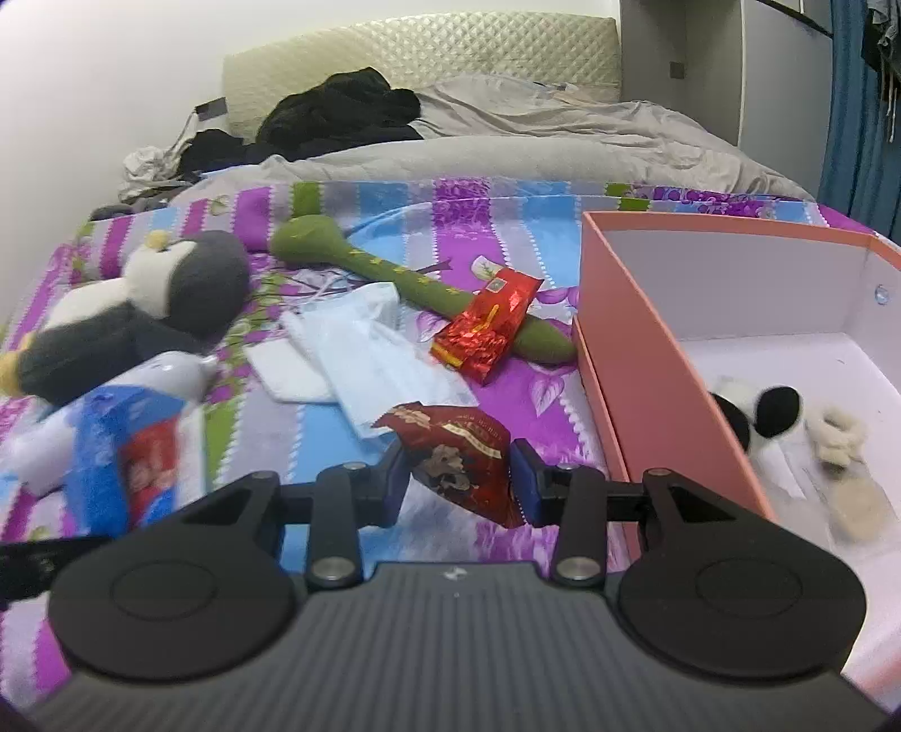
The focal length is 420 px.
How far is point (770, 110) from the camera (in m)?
1.264
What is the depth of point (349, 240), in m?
0.527
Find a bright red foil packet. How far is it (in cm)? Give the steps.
Position in the image: (486, 333)
Opposite edges: (453, 369), (525, 274)
Size in the image = sqrt((525 - 453)**2 + (369 - 274)**2) = 119 px
Real size ~ 9.9 cm
Depth = focal length * real size / size in the image = 420 * 9.9 / 119 = 34.9 cm
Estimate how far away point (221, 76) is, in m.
1.426
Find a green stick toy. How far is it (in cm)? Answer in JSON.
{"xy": [393, 276], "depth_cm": 41.5}
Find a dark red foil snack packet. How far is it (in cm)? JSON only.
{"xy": [459, 456], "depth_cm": 13.2}
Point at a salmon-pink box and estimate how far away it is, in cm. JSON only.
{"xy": [636, 360], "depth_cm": 18.3}
